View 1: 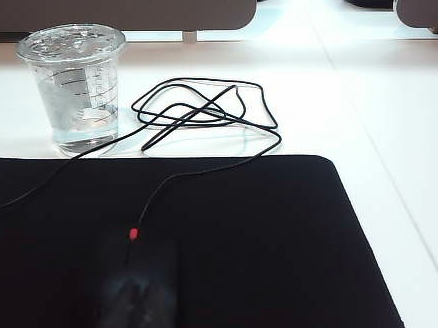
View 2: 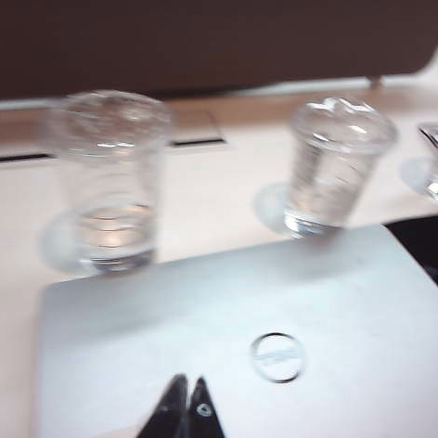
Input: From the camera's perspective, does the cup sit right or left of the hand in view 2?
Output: left
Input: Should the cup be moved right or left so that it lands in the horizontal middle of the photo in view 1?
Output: right
